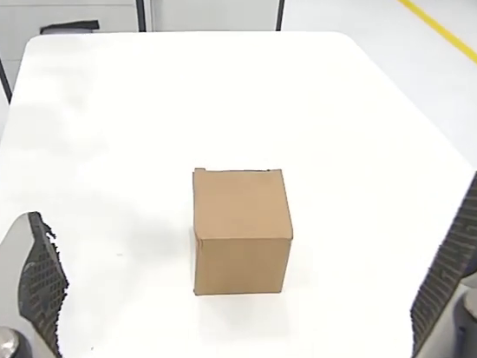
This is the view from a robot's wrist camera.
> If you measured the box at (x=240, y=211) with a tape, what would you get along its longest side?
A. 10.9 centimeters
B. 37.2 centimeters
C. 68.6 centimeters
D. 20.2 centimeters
A
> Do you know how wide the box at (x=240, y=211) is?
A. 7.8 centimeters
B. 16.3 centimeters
A
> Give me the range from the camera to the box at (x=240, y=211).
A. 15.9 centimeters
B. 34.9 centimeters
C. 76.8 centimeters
B
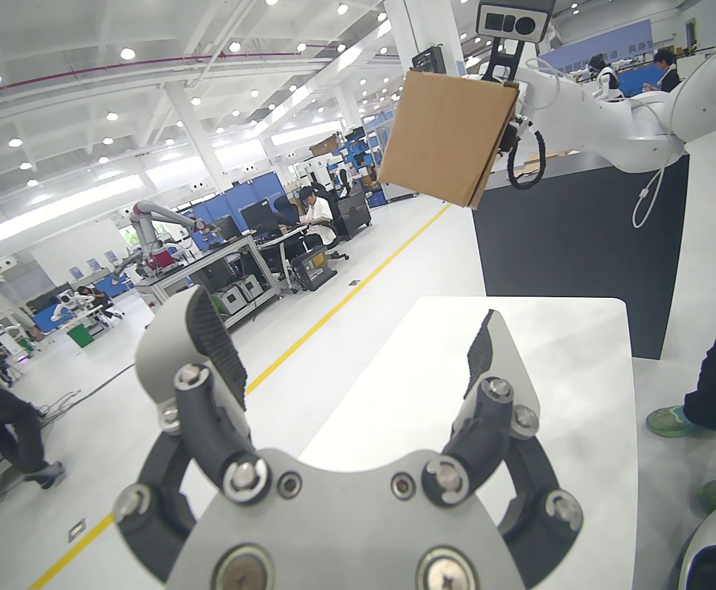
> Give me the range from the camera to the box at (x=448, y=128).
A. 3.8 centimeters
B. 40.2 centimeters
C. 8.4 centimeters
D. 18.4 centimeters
D
